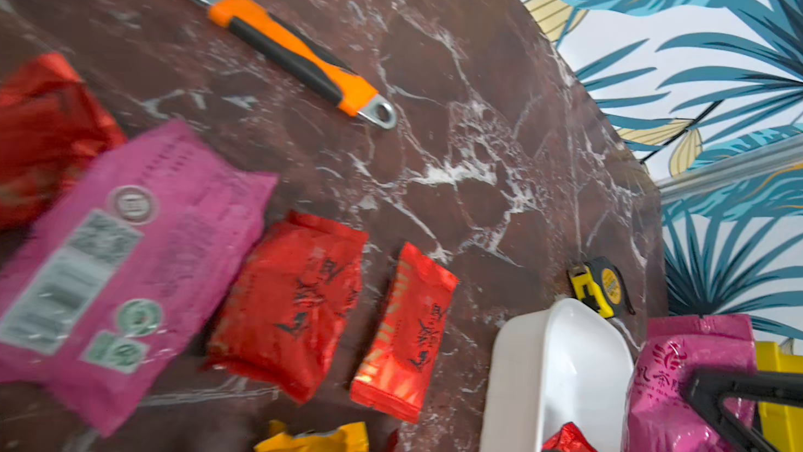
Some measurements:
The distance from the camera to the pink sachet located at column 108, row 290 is 13.9 cm.
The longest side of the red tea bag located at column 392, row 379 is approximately 10.5 cm.
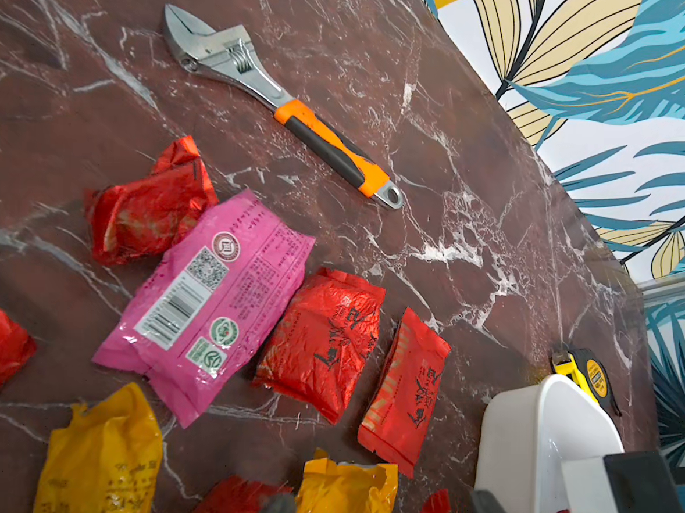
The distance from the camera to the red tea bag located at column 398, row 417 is 27.5 cm.
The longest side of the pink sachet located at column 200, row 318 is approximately 10.5 cm.
